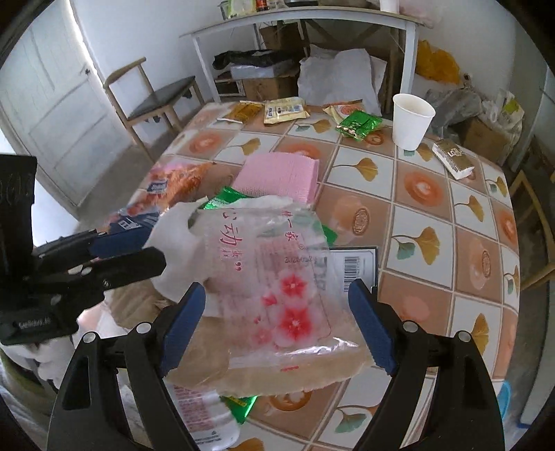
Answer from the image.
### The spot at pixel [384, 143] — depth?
The spot at pixel [384, 143] sits about 12.5 in away.

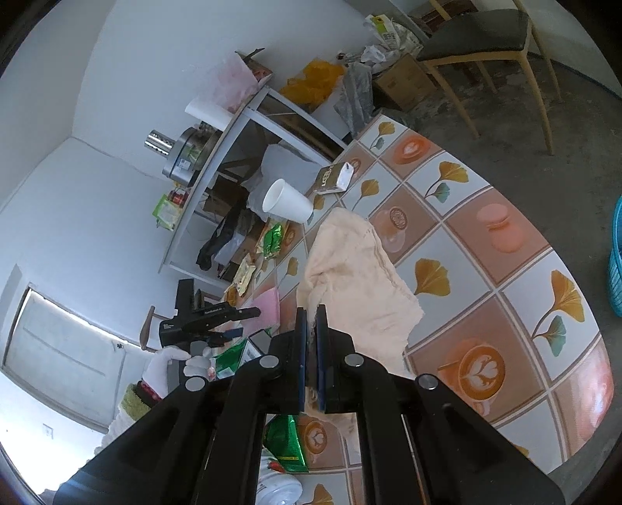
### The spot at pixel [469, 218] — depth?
The spot at pixel [469, 218] sits about 7.9 in away.

